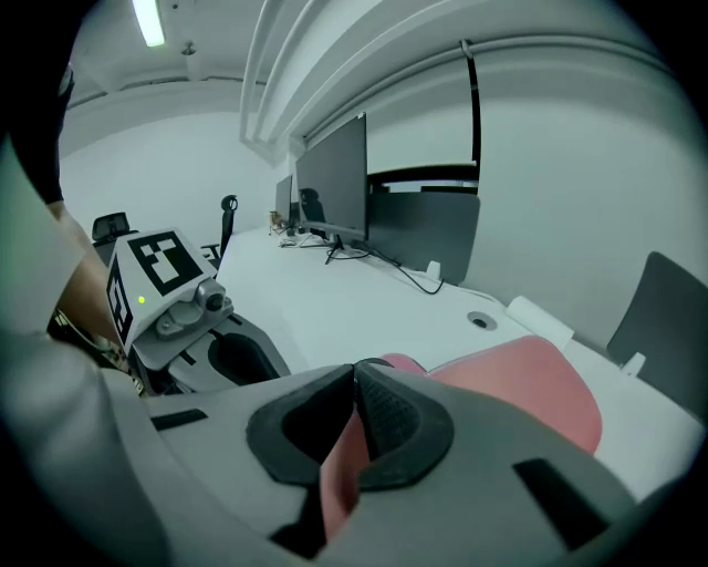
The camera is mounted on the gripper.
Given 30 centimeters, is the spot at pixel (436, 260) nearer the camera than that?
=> No.
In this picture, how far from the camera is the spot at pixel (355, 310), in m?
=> The depth is 0.348 meters.
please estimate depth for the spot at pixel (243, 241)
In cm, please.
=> 104.9 centimeters from the camera.
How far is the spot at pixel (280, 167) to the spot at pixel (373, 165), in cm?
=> Close to 158.0 centimeters.
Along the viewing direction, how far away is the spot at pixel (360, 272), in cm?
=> It's roughly 53.4 centimeters from the lens.
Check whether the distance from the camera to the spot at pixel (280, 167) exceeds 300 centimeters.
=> No.
